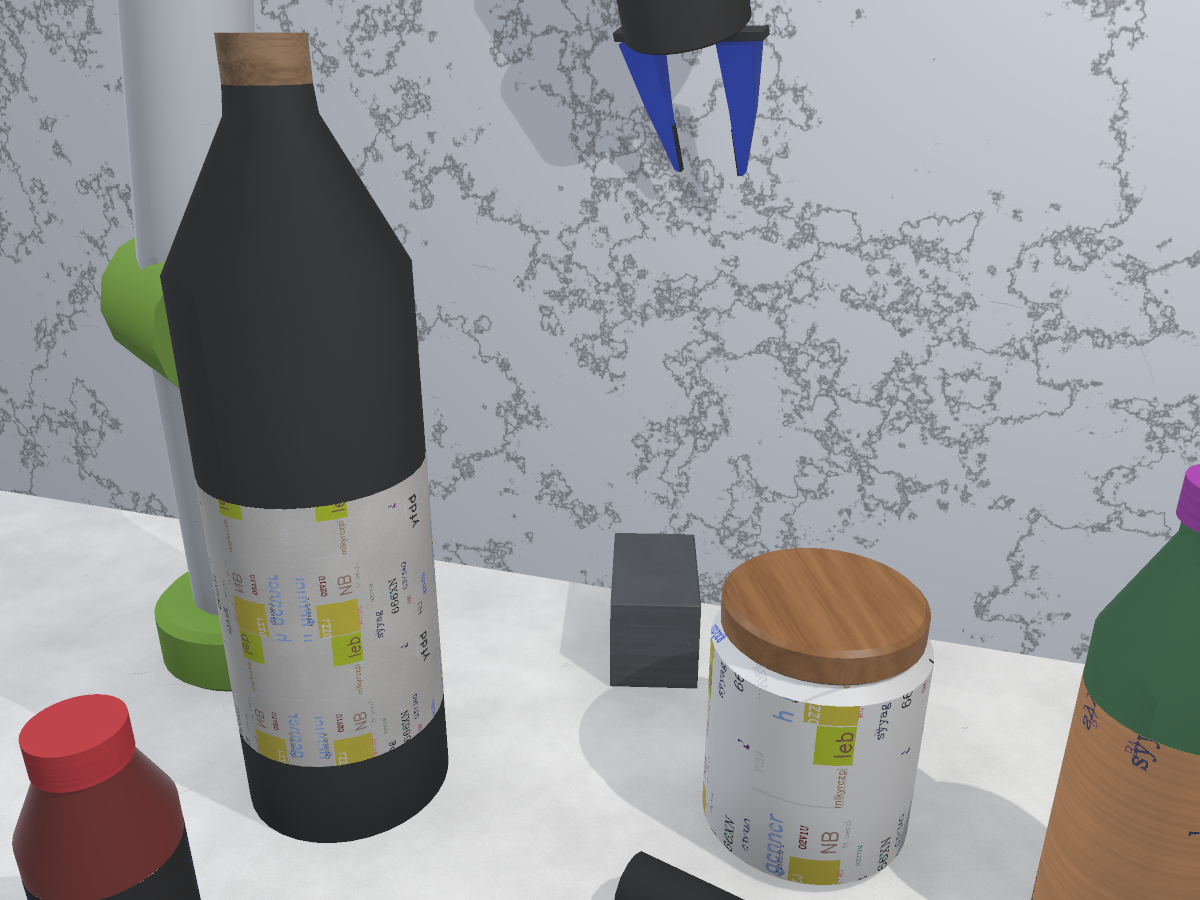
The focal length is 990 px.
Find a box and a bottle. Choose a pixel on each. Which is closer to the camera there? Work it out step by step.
Box: pixel (654, 611), depth ≈ 49.3 cm
Bottle: pixel (309, 458), depth ≈ 34.7 cm
Compare the depths: 34.7 < 49.3
Answer: bottle
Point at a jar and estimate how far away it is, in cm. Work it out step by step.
Pixel: (815, 713)
Edge pixels: (809, 883), (827, 549)
Apparent size = √((827 - 809)² + (883 - 549)²) = 334 px
Actual size ≈ 13.0 cm
Distance from the camera = focal length · actual size / apparent size = 990 · 13.0 / 334 = 38.5 cm
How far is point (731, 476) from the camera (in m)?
0.78
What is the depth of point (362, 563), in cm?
37.0
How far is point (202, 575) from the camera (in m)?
0.50
